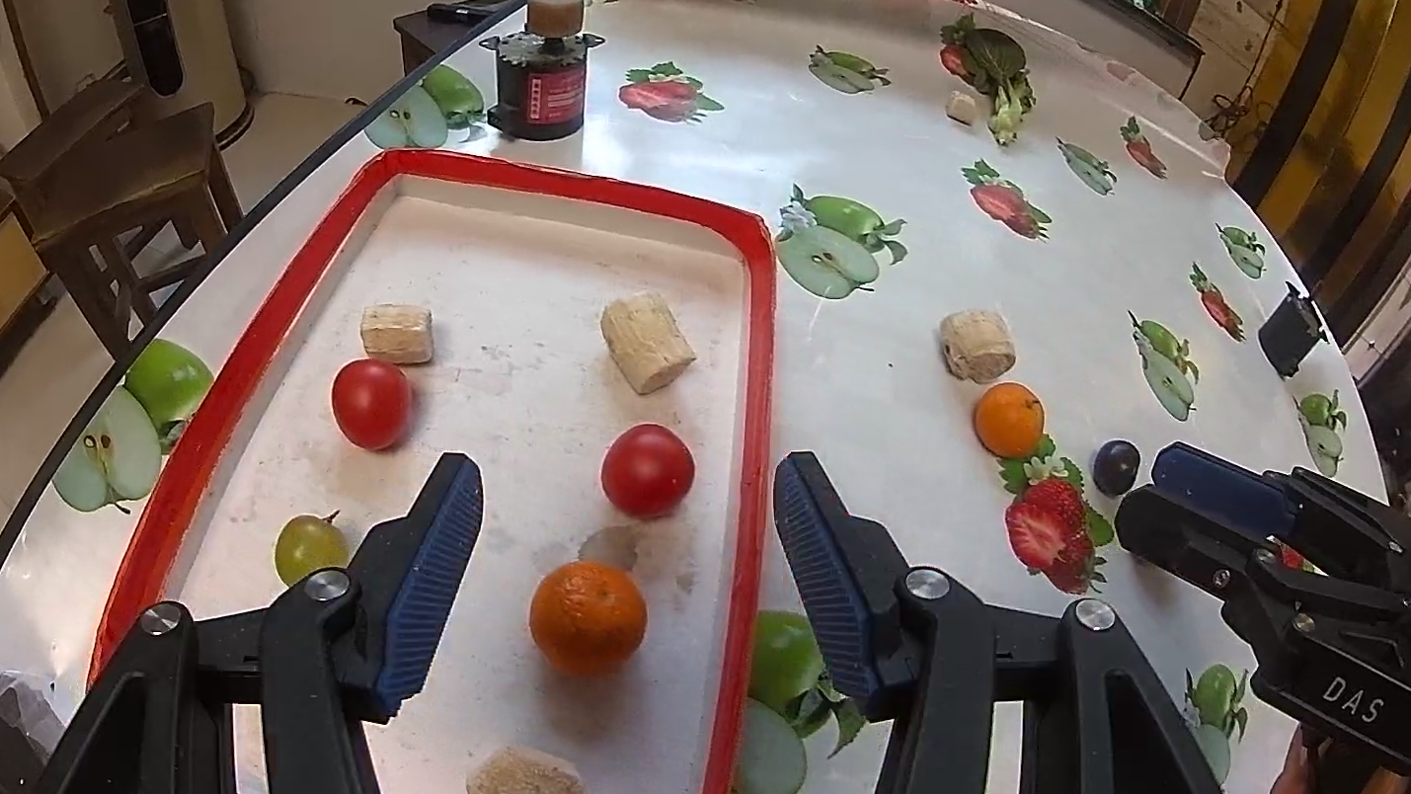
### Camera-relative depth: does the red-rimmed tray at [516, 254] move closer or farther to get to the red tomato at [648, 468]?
closer

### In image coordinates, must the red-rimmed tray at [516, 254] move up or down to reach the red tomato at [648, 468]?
down

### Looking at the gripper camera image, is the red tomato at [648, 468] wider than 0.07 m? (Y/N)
N.

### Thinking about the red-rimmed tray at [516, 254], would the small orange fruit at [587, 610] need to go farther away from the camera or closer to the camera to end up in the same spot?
farther

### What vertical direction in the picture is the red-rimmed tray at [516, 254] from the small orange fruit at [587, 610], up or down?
up

